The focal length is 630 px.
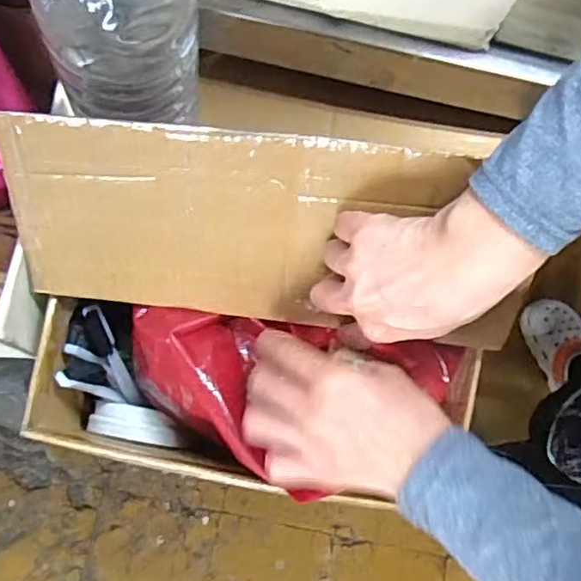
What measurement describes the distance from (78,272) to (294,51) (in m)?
0.219

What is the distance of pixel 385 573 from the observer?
1.115 m

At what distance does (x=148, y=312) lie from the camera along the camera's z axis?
0.457m

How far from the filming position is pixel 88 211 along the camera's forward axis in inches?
15.89

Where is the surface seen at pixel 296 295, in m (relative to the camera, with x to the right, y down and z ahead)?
(0.004, 0.004, 0.441)

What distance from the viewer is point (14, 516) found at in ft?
3.582

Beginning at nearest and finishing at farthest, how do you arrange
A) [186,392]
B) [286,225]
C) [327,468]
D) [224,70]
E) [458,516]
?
[458,516], [327,468], [286,225], [186,392], [224,70]

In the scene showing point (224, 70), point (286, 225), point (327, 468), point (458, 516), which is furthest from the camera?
point (224, 70)

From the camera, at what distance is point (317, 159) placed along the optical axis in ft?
1.227

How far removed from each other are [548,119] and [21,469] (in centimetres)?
109.1

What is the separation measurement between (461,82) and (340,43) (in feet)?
0.296

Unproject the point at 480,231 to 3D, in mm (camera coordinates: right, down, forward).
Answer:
(95, -29, 317)

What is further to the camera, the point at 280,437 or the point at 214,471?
the point at 214,471

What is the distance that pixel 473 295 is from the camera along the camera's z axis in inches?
13.11

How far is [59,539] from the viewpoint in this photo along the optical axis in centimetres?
108.9

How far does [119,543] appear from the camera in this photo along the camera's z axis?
109.0 centimetres

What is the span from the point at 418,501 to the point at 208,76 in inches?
14.07

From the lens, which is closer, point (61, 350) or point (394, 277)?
point (394, 277)

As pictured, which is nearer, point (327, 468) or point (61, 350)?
point (327, 468)

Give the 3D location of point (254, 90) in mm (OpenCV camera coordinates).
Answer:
(-28, -158, 510)

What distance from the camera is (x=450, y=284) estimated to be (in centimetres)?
33.2

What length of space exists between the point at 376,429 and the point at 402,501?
0.042 m

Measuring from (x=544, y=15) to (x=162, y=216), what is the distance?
0.906 ft
